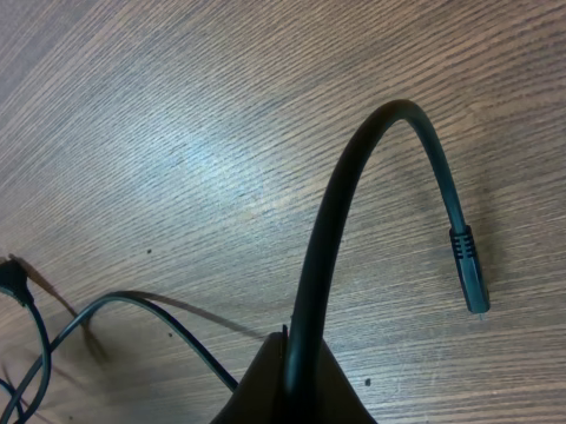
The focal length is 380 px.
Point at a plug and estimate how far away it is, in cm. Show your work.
Position in the image: (6, 272)
Opposite edges: (2, 291), (24, 270)
Apparent span = √((24 - 2)² + (291 - 270)²) = 30 px
Physical span ≈ 2.4 cm
Distance from the camera = focal length × physical span / apparent span = 380 × 2.4 / 30 = 30.4 cm
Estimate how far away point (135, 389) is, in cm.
29.9
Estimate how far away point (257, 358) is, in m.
0.077
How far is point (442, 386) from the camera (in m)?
0.196
